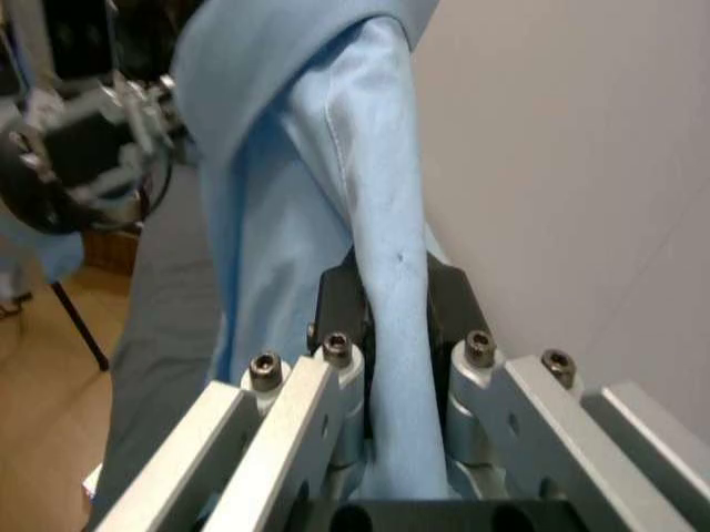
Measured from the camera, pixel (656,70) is nineteen inches away.
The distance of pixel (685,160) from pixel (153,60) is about eighty-two inches.
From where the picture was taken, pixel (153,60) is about seventy-one inches away.
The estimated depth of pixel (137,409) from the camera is thirty-one inches.
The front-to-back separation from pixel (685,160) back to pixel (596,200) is four inches.
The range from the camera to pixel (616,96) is twenty-one inches.
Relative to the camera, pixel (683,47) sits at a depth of eighteen inches.
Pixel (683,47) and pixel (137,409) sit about forty-two inches from each other.
